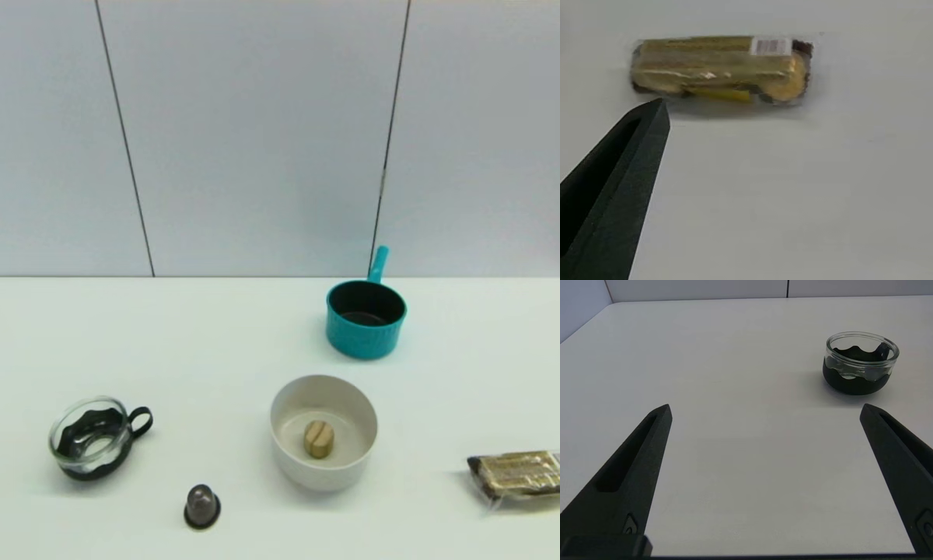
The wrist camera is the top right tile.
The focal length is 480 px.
(1) how wide the plastic-wrapped brown bar seen at column 722, row 69 is?
a) 2.3 inches
b) 1.6 inches
c) 3.2 inches
Solution: b
(2) Could you estimate how far the plastic-wrapped brown bar seen at column 722, row 69 is from the camera?
a) 11.7 inches
b) 24.0 inches
c) 8.1 inches
d) 16.7 inches
Solution: a
(3) Okay, and how long is the plastic-wrapped brown bar seen at column 722, row 69?
a) 2.5 inches
b) 4.4 inches
Solution: b
